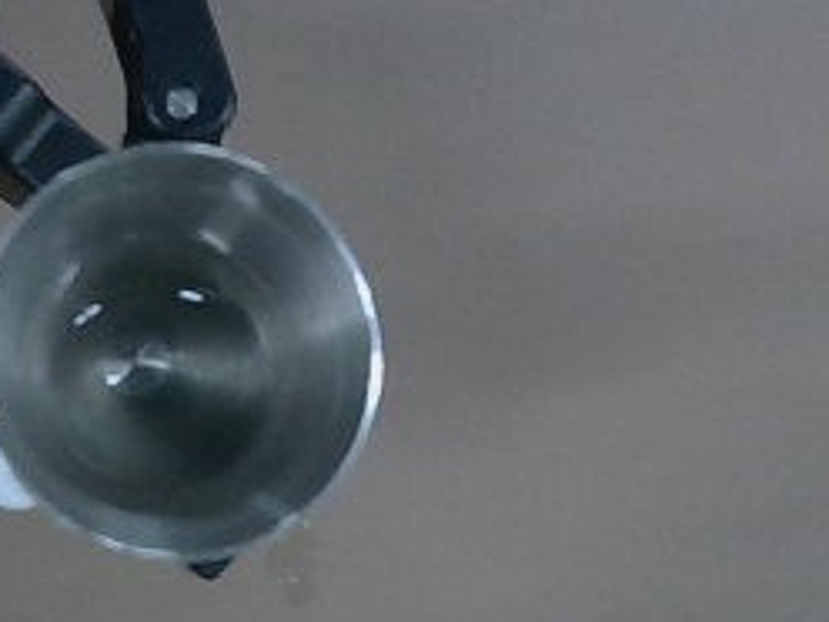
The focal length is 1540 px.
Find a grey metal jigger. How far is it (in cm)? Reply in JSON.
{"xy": [168, 326], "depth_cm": 20.3}
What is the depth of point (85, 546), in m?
0.42
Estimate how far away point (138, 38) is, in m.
0.23
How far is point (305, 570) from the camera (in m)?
0.42
